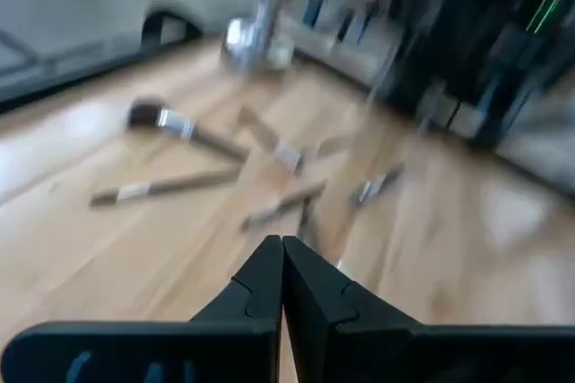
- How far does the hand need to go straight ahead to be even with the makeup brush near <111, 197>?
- 0.20m
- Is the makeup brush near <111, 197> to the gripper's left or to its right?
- Left
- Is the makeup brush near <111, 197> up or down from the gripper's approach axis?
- Down
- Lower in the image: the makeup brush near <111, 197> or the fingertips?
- The fingertips
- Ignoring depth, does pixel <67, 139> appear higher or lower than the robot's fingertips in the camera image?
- Higher
